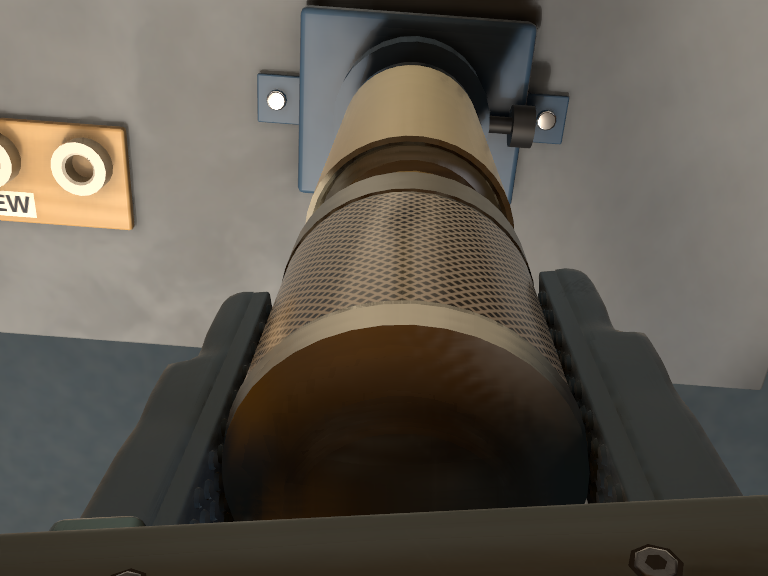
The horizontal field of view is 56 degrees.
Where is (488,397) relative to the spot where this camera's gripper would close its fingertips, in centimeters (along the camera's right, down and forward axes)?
(1.0, 0.8, -6.2)

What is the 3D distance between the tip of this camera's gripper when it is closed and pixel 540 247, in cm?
24.7

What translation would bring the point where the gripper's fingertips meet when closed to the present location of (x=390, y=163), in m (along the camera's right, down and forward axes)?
(-0.003, -0.041, 0.032)

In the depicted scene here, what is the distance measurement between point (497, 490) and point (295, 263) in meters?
0.064

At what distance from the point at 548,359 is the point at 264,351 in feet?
0.145

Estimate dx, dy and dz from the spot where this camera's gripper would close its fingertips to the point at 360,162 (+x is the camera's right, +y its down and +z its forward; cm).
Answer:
(-1.1, -4.1, 3.4)

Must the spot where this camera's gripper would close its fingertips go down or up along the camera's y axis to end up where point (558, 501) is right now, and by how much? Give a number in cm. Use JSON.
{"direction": "down", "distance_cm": 2.5}

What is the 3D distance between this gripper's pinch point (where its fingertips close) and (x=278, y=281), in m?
0.255

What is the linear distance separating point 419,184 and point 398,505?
7.4cm

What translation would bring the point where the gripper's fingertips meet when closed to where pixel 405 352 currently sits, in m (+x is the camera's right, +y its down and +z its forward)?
(-0.002, 0.002, -0.063)

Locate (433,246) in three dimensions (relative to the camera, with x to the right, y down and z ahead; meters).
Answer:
(0.009, -0.007, 0.127)

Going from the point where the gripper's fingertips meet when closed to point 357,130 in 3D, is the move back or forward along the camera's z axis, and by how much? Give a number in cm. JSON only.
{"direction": "forward", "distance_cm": 5.2}

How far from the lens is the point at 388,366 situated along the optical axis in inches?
3.96

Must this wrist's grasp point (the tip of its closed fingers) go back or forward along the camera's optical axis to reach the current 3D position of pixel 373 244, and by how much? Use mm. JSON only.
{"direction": "back", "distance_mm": 35}

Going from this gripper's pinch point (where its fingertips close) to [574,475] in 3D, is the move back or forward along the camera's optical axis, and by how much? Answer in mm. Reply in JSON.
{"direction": "back", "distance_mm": 54}

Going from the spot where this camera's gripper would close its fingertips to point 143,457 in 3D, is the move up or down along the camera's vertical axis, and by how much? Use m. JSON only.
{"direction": "down", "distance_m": 0.018}

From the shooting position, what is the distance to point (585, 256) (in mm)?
397

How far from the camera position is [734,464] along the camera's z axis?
1.459 metres

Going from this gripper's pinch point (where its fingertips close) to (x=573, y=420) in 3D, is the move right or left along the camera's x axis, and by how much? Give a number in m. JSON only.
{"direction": "right", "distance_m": 0.023}

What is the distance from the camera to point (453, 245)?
130 mm
